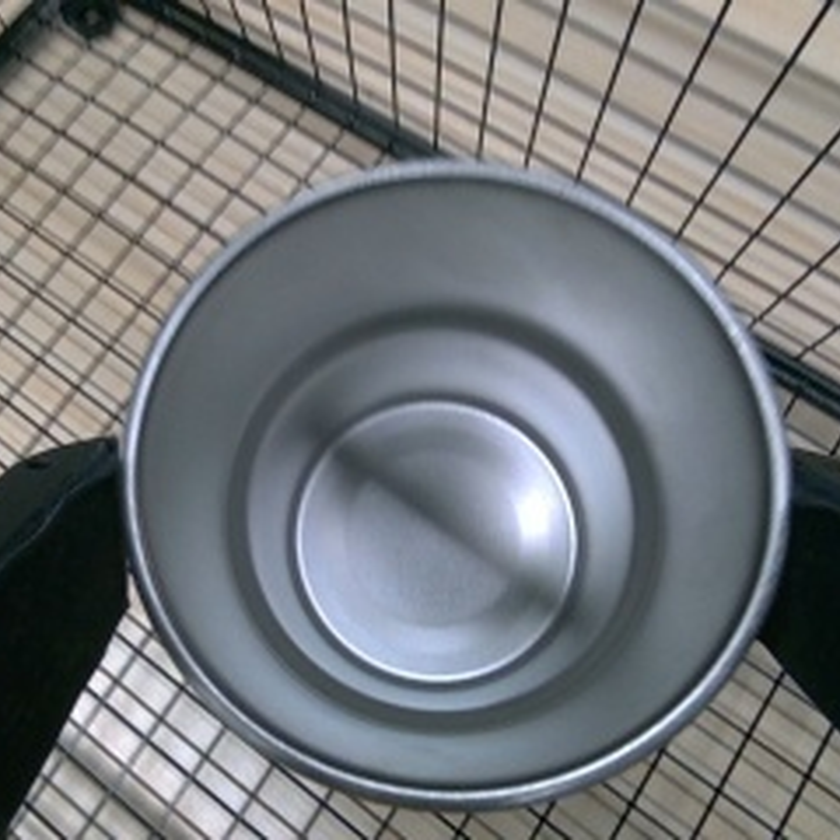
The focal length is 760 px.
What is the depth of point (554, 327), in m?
0.097
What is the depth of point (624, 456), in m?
0.097
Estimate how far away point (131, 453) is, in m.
0.082
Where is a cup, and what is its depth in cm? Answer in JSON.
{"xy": [439, 526], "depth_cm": 10.6}
